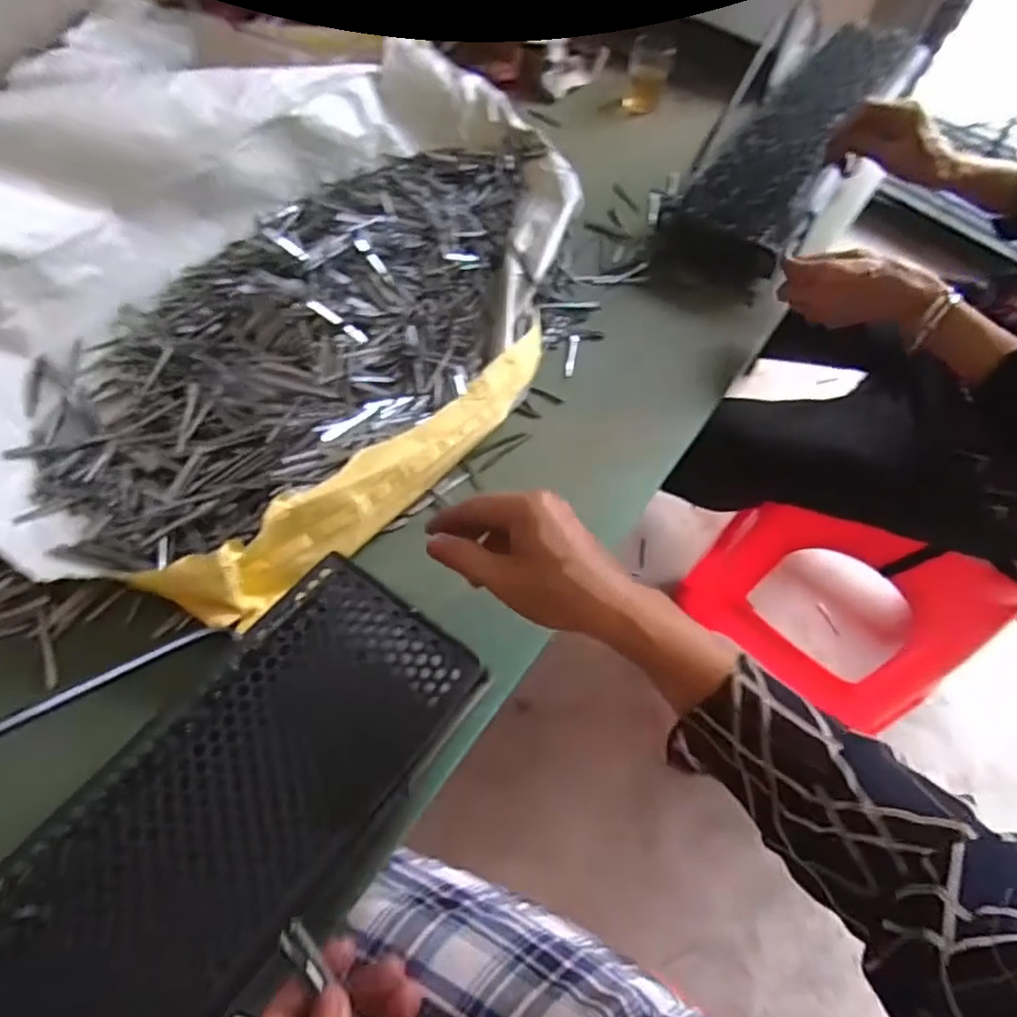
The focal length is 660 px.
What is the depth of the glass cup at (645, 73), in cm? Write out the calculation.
Edge pixels: (658, 33), (635, 116)
Physical size ~ 12.9 cm
Size in pixels = sqrt((658 - 635)**2 + (116 - 33)**2) = 86 px
Depth = focal length * physical size / size in pixels = 660 * 12.9 / 86 = 99.0 cm
